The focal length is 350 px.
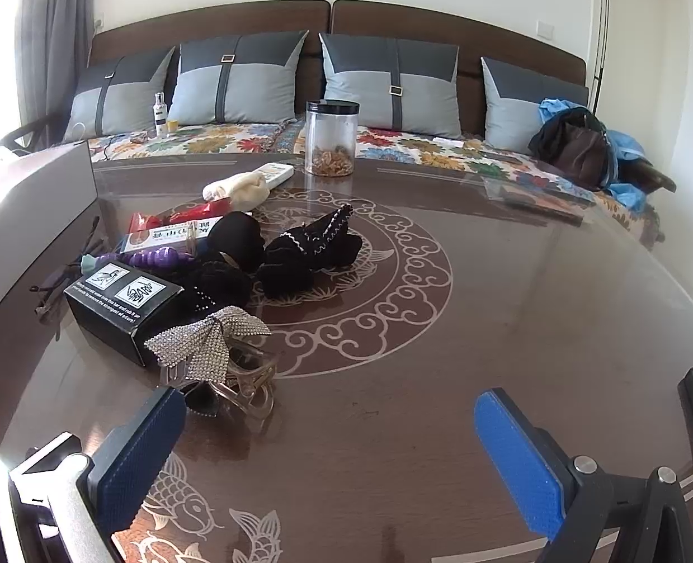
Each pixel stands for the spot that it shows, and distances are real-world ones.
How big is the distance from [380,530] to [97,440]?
0.175m

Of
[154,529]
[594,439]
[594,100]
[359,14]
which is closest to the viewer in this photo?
[154,529]

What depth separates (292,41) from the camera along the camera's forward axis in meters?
1.150

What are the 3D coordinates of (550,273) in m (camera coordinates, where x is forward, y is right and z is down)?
(0.358, 0.242, -0.011)

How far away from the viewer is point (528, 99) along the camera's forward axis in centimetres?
117.5

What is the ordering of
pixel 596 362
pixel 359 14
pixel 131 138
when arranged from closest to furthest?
pixel 596 362 < pixel 131 138 < pixel 359 14

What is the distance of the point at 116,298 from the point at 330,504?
201mm

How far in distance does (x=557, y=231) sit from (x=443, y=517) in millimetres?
464

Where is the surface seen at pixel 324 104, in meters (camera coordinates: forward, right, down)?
(0.483, -0.031, -0.274)

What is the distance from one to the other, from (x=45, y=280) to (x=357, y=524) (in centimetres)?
37.9

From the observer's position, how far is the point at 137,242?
0.297m

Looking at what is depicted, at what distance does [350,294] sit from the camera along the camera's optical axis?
0.295 meters

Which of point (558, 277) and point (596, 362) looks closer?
point (596, 362)

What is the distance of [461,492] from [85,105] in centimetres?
185.7

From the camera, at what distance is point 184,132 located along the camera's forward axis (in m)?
1.103

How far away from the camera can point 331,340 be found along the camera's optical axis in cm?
25.0

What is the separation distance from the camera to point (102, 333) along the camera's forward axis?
21.2 centimetres

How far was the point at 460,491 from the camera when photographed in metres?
0.160

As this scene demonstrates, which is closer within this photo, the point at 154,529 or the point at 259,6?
the point at 154,529

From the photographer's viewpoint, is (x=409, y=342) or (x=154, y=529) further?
(x=409, y=342)

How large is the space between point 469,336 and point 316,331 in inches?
4.82

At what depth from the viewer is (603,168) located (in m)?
0.976

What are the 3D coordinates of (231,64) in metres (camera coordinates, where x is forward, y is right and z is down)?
(1.114, -0.440, -0.865)
